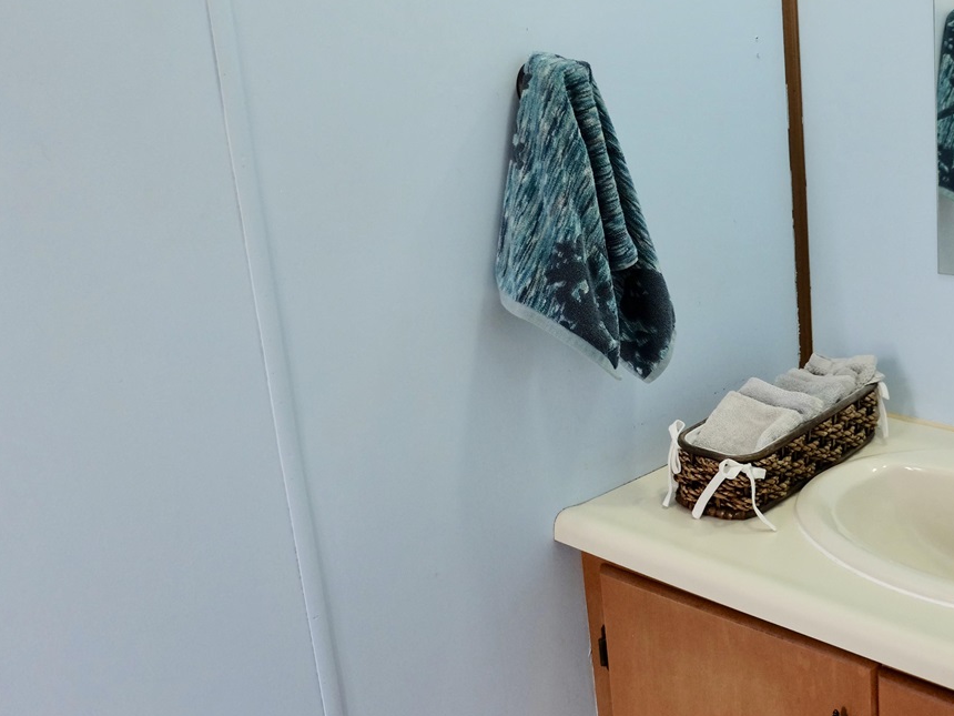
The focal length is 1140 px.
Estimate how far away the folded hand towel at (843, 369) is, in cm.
172.0
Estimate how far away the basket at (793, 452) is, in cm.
161.7
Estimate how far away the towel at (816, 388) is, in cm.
167.0
